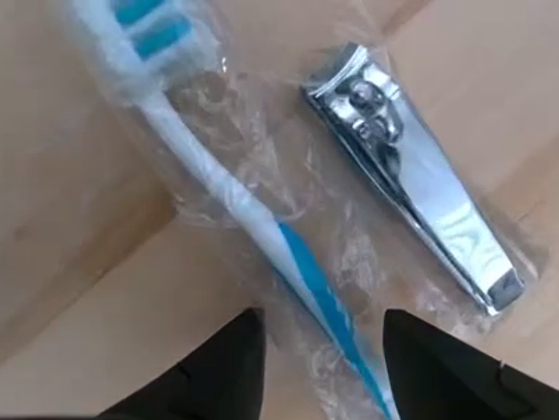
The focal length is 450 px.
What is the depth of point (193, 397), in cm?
6.5
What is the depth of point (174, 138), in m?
0.09
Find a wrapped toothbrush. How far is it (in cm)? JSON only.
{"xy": [242, 209], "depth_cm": 9.3}
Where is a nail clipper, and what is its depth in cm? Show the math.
Location: (415, 173)
Opposite edges: (391, 203), (447, 160)
Size in pixels = sqrt((447 - 391)**2 + (203 - 160)**2) = 71 px
Real size ~ 1.6 cm
Depth = focal length * real size / size in pixels = 450 * 1.6 / 71 = 10.1 cm
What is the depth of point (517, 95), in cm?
10.9
